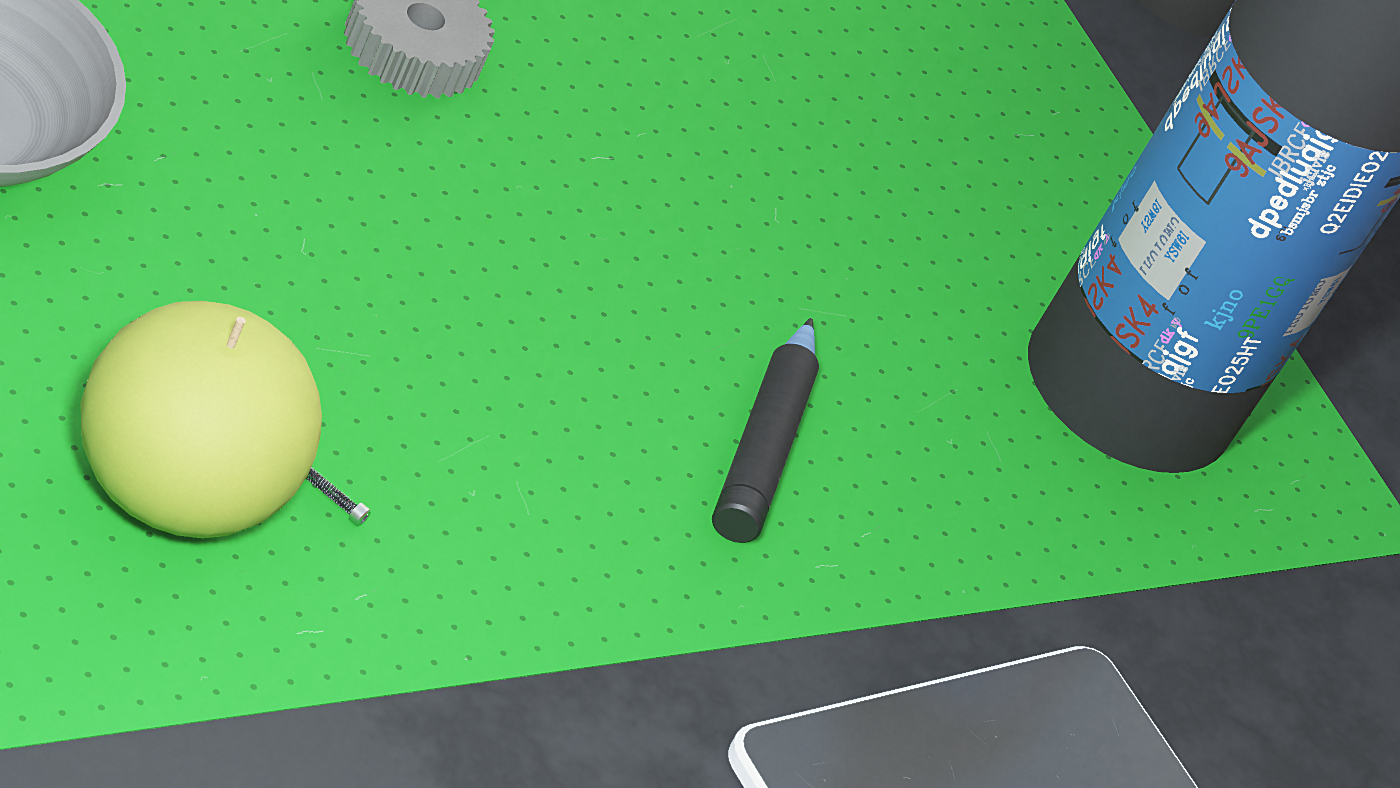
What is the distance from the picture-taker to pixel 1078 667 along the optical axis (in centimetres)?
112.0

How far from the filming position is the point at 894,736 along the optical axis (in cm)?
107.2

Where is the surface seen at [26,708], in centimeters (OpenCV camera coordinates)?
(-17.9, 8.4, 97.5)

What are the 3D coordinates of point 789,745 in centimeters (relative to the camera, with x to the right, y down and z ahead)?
(2.6, 10.1, 105.5)

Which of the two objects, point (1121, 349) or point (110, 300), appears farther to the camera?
point (1121, 349)

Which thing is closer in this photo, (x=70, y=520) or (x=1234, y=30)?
(x=70, y=520)

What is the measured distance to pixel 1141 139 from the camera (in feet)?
4.37

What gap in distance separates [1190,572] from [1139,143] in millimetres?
211

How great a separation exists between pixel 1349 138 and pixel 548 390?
255mm

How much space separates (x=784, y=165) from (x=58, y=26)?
0.26 m

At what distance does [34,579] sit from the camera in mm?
1006

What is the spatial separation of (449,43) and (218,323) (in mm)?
221

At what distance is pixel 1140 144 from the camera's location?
133.0 cm

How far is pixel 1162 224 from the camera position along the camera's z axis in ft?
3.79

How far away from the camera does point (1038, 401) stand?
1.21m

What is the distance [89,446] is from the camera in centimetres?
101.1

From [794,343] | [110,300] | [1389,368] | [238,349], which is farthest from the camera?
[1389,368]

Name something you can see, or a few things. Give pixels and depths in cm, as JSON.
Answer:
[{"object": "bolt", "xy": [340, 498], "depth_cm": 106.1}]
